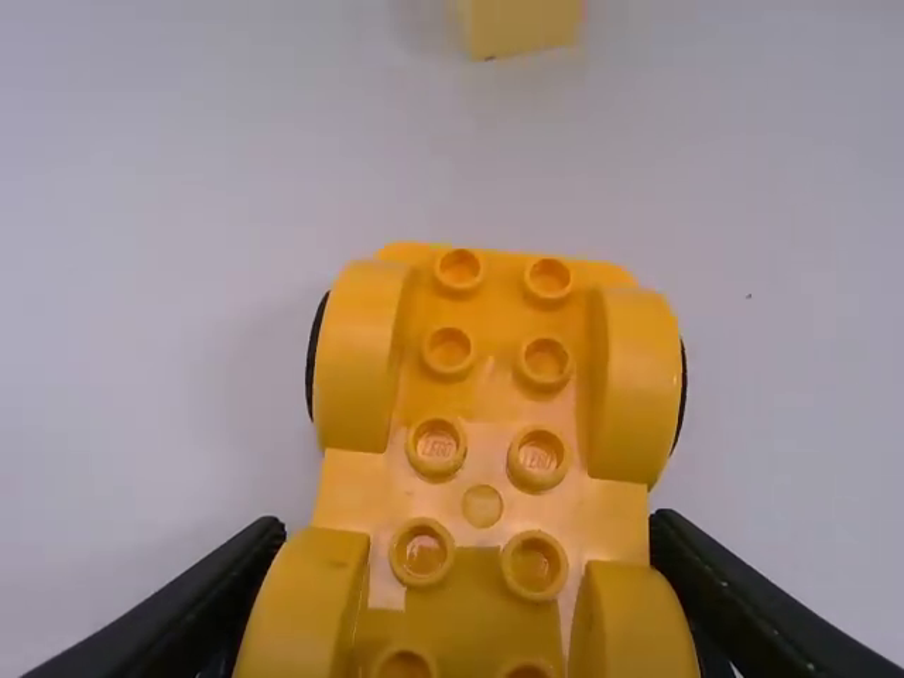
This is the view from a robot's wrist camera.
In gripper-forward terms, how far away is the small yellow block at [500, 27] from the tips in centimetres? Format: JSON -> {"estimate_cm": 11}
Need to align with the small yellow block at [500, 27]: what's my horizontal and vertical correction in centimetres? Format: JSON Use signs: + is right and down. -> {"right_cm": 1, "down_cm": -8}
